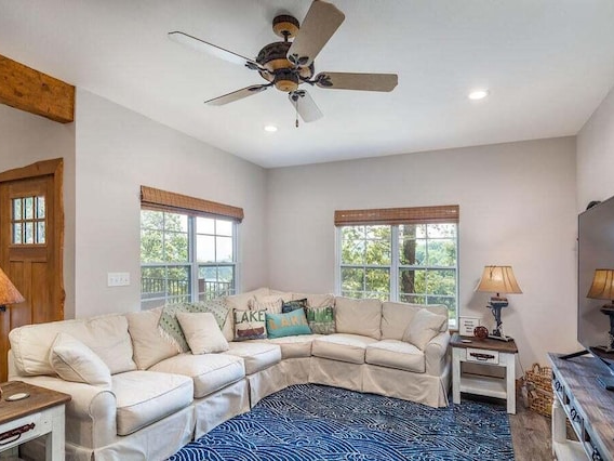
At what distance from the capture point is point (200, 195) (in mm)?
4231

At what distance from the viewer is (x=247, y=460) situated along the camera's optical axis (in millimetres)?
2600

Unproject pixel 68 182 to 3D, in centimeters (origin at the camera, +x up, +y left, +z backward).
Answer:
(37, 183, -297)

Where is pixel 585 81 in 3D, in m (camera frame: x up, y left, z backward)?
(1.05, -1.96, -2.63)

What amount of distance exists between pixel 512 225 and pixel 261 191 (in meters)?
3.20

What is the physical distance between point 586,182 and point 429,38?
2368mm

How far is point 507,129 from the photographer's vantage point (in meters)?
3.69

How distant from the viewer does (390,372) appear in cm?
370

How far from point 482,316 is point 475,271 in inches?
19.6

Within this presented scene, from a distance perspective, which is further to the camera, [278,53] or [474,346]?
[474,346]

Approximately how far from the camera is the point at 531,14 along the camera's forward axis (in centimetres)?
190

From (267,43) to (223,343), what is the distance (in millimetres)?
2561

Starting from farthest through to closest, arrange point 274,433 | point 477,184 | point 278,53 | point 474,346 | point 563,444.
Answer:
point 477,184
point 474,346
point 274,433
point 563,444
point 278,53

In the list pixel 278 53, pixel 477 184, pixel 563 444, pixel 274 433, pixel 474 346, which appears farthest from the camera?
pixel 477 184

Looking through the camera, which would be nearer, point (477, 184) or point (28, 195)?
point (28, 195)

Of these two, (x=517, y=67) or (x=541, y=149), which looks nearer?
(x=517, y=67)

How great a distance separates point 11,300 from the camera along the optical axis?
6.99 feet

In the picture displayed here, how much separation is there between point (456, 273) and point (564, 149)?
5.53 ft

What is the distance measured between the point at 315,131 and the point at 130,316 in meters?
2.40

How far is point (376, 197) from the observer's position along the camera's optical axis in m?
4.78

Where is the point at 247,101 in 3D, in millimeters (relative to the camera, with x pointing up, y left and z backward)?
(1039, 481, -3072)

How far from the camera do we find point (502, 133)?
12.5 ft

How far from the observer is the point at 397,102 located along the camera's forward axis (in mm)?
3062
